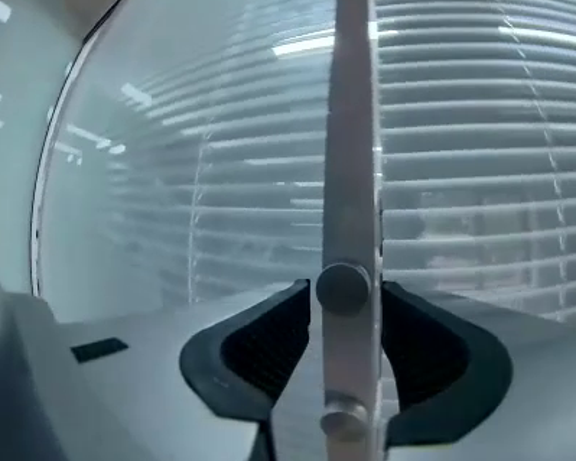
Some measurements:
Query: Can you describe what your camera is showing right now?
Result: A dark two-fingered gripper is positioned around the edge of a pale upright panel with round metal fittings, with white horizontal blinds behind glass in the background.
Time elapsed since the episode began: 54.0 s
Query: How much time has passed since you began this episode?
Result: 54.0 seconds
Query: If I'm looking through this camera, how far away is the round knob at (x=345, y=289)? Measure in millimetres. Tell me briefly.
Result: It's roughly 113 millimetres from the lens.
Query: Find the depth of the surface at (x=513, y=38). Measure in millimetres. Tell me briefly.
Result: 72 millimetres from the camera.
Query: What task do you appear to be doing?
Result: I seem to be gripping or reaching for a round knob on the upright panel, perhaps to move it.
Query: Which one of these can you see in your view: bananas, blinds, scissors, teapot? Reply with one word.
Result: Blinds
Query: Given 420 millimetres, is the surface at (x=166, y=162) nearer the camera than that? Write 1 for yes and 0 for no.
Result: 1
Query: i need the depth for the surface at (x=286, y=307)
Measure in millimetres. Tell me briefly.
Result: Maybe 99 millimetres.
